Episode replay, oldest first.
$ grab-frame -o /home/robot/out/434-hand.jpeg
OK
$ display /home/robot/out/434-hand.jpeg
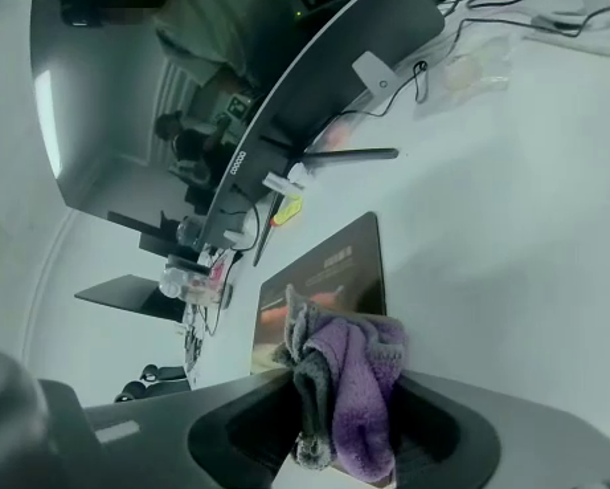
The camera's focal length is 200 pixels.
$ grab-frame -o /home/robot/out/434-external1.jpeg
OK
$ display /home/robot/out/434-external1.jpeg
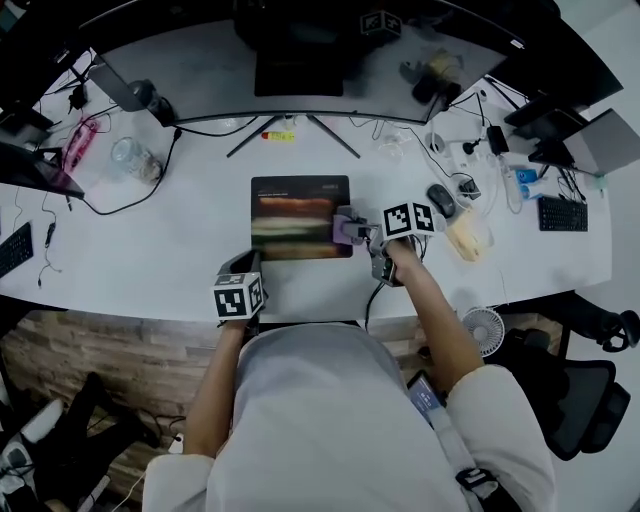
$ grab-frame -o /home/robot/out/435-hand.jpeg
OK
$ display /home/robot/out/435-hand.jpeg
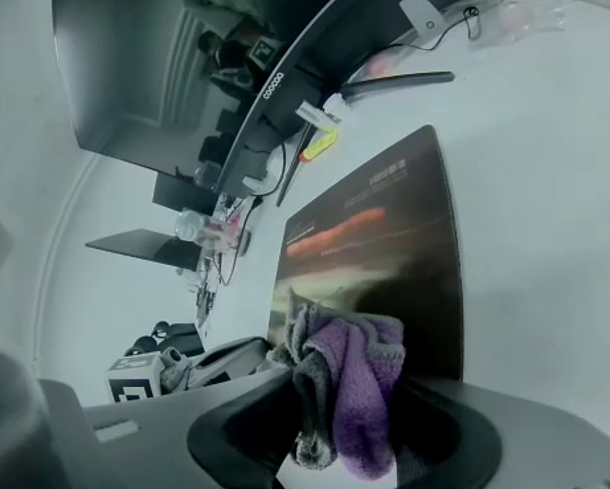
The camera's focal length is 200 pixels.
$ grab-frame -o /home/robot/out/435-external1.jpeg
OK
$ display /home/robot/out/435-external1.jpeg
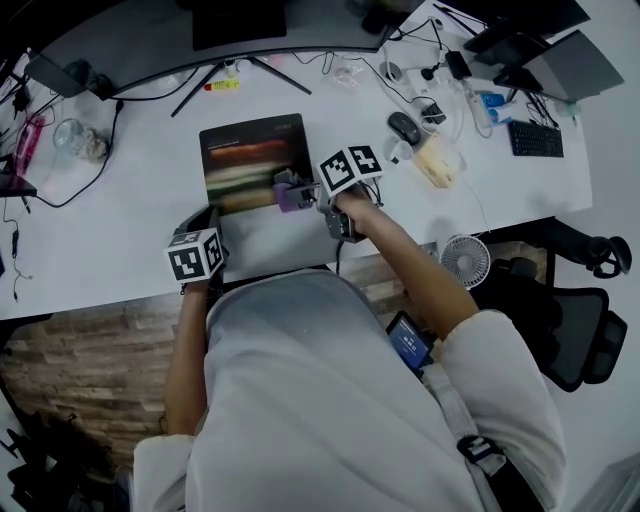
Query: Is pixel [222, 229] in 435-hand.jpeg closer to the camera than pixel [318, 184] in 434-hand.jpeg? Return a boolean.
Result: False
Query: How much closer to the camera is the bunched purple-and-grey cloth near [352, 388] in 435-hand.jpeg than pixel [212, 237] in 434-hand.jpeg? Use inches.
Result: 22.7 in
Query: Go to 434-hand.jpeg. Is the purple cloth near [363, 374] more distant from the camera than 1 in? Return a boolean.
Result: True
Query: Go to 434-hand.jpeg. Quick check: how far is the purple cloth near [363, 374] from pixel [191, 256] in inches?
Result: ~48.7 in
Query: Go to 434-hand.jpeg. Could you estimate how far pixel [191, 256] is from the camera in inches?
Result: ~43.7 in
